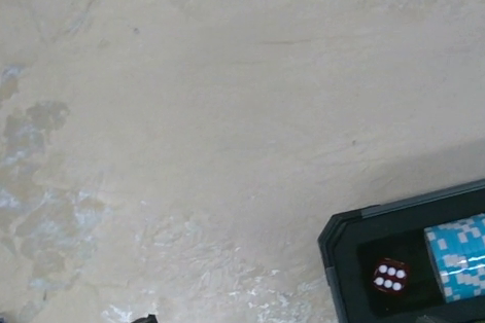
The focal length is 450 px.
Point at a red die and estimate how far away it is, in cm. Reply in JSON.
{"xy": [390, 272], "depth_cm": 23.9}
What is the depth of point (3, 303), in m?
0.35
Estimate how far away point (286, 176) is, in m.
0.30
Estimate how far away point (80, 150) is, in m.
0.34
